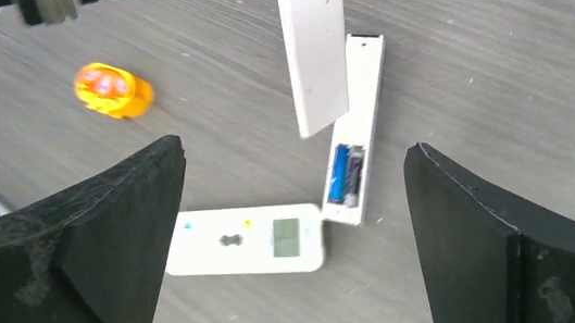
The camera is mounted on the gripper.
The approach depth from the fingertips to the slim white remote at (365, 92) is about 6.3 inches.
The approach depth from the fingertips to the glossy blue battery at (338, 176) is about 4.0 inches.
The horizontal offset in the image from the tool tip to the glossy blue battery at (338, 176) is 1.2 inches to the right.
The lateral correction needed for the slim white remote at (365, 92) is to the right.
